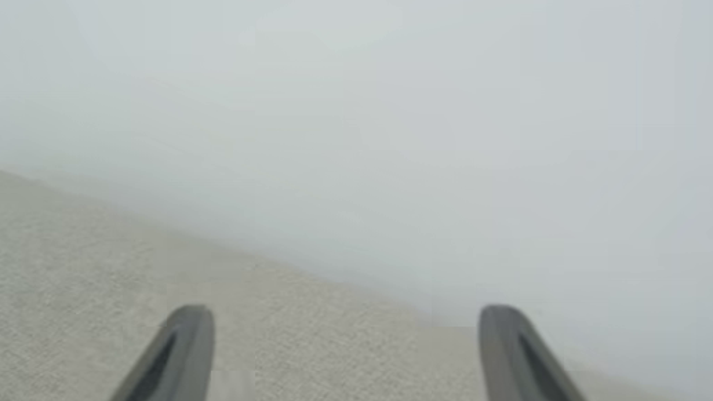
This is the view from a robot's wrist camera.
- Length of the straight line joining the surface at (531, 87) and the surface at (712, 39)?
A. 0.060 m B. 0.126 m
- B
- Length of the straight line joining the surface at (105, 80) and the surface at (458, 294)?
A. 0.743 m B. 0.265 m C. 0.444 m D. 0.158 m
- C
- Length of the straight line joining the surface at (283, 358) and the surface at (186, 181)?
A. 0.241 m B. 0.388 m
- B
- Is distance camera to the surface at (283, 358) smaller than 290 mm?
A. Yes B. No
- B
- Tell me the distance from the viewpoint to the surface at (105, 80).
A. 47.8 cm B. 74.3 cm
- B
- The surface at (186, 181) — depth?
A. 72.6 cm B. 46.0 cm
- A
